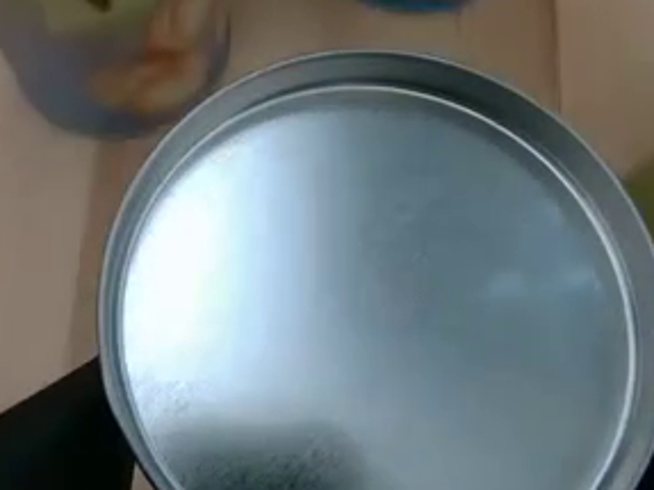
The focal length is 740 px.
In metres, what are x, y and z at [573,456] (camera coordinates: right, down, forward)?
(0.027, 0.023, 0.082)

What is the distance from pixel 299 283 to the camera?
0.280 feet

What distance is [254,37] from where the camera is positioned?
0.23 metres

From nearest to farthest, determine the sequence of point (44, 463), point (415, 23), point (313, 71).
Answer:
point (44, 463)
point (313, 71)
point (415, 23)

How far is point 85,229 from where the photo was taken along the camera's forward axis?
207mm

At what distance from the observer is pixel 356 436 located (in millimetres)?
80

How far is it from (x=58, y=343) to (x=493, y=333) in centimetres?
14.7

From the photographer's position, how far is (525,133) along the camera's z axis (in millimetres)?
96

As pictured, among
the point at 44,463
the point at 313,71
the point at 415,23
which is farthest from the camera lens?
the point at 415,23

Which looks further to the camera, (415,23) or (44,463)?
(415,23)

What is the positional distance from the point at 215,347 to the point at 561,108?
0.18 metres

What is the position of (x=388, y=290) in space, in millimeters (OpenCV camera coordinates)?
(7, 5, 86)

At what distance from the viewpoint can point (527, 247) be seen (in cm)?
9.0

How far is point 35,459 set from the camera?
0.07 meters

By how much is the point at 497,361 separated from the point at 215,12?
0.467 ft

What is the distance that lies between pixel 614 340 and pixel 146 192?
57mm

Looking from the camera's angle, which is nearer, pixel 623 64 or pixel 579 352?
pixel 579 352

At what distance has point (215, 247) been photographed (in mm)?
85

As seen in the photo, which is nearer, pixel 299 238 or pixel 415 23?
pixel 299 238

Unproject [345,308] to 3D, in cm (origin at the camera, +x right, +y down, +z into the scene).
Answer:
(0.2, 0.7, 8.5)

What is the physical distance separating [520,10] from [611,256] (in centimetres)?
16.6

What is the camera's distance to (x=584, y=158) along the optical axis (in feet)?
0.30
